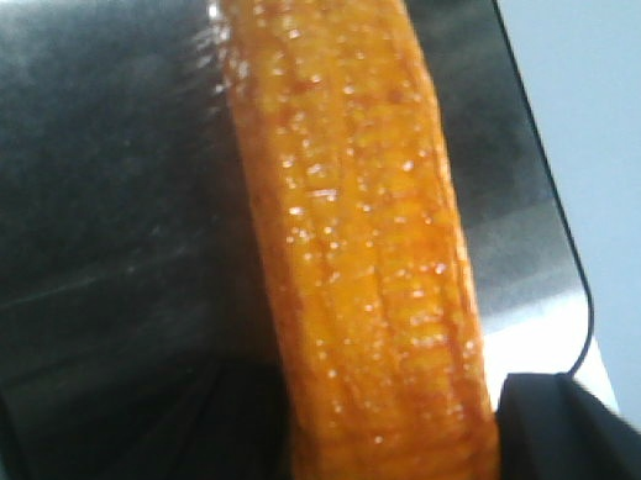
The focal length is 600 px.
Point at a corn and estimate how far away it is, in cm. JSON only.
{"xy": [335, 104], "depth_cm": 10.1}
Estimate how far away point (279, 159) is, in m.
0.100
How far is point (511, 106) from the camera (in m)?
0.161
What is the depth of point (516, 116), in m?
0.161
